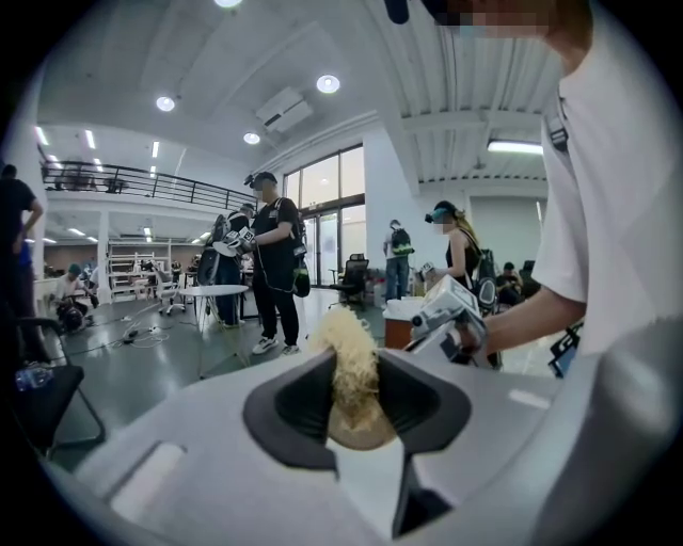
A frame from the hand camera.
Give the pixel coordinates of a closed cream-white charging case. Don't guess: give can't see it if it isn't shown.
can't see it
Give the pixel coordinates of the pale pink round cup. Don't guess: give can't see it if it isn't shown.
can't see it
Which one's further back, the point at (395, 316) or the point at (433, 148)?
The point at (433, 148), by depth.
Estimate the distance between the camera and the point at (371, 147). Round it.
It's 3.8 m away.
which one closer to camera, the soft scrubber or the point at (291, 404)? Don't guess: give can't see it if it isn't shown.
Looks like the point at (291, 404).
